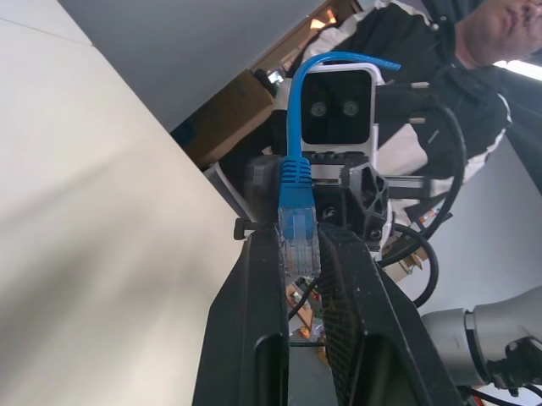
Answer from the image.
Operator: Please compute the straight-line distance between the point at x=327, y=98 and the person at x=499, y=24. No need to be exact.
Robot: 87cm
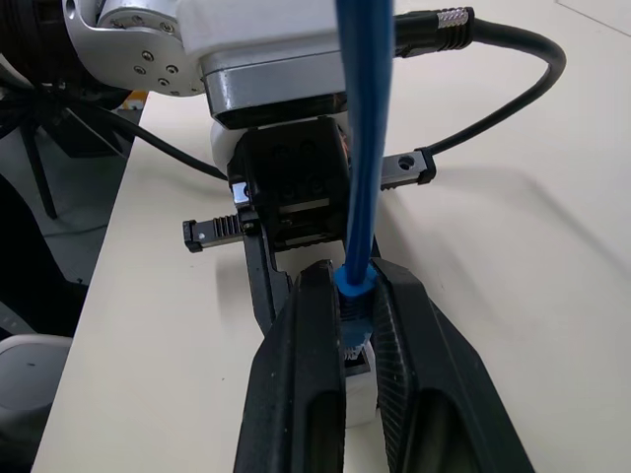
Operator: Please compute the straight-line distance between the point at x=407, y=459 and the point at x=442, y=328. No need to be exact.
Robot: 2cm
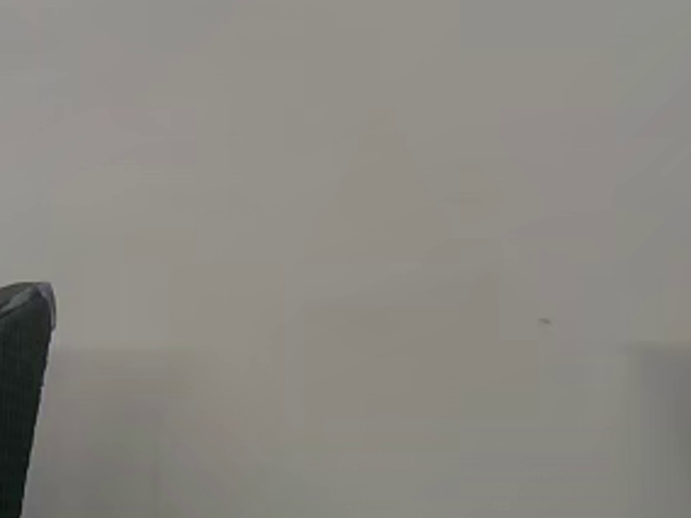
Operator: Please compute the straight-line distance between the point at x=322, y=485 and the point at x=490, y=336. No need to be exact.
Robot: 3cm
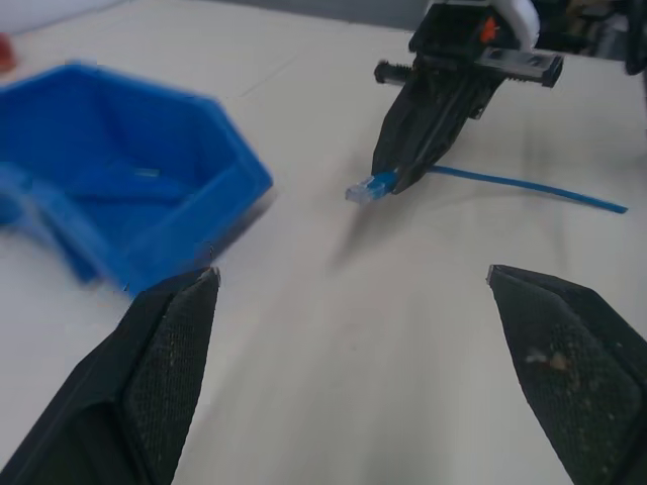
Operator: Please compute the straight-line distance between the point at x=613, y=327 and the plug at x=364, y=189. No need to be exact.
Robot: 15cm
